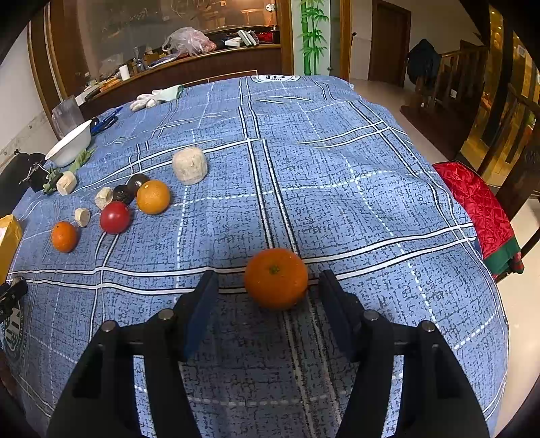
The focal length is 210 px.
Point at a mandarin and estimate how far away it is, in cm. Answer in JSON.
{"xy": [276, 277], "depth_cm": 10.0}
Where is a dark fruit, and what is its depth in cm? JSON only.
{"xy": [127, 192], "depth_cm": 17.8}
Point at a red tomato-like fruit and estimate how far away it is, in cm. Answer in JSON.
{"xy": [114, 217], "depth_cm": 14.8}
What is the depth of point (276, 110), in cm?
27.3
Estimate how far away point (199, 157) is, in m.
0.18
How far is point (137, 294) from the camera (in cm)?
12.3
